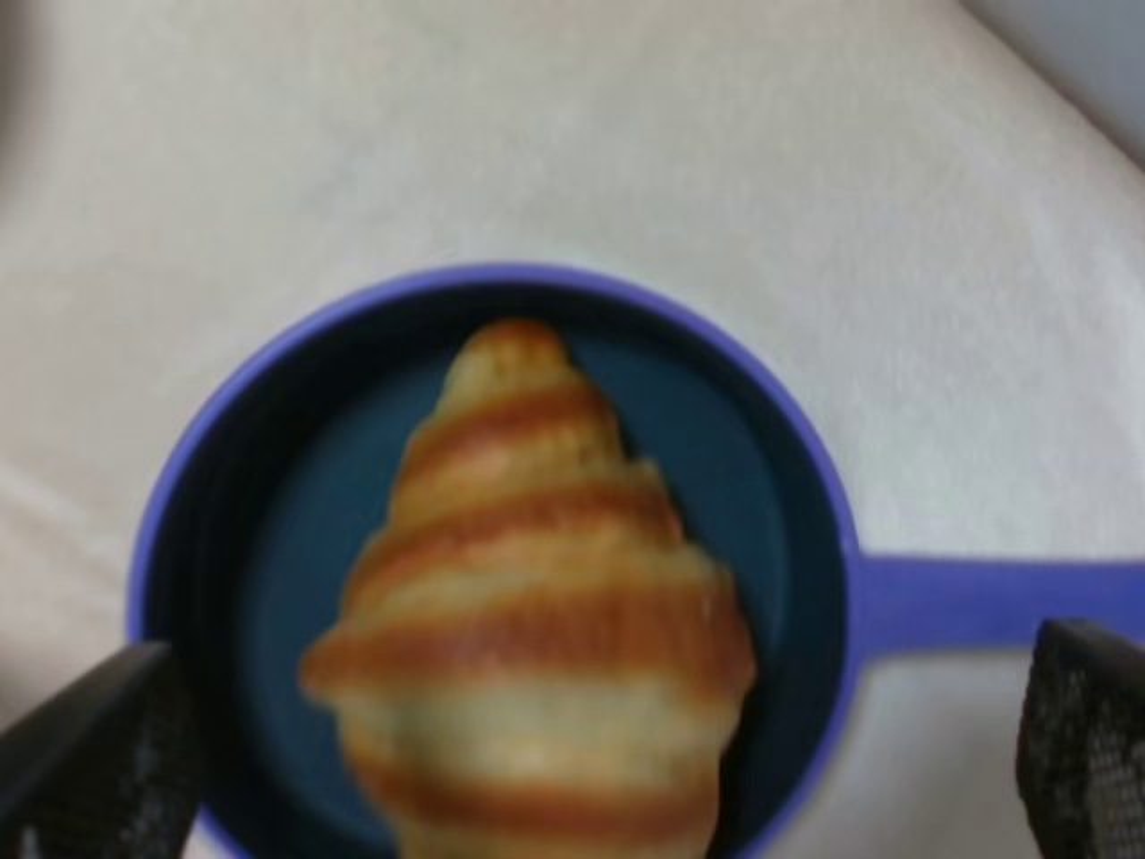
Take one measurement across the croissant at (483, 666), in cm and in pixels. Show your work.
Actual size ≈ 7.4 cm
Endpoints: (345, 762), (681, 530)
Apparent size = √((681 - 345)² + (762 - 530)²) = 408 px
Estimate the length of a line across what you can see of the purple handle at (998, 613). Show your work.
Actual size ≈ 1.8 cm
Endpoints: (998, 561), (998, 646)
Apparent size = 646 - 561 = 85 px
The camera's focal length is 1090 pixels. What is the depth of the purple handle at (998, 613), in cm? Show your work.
Distance = focal length × actual size / apparent size = 1090 × 1.8 / 85 = 23.1 cm
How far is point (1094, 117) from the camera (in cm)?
25.7
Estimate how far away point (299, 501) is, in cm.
24.1
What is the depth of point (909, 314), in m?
0.258
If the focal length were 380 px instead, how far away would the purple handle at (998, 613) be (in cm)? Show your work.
Distance = focal length × actual size / apparent size = 380 × 1.8 / 85 = 8.0 cm
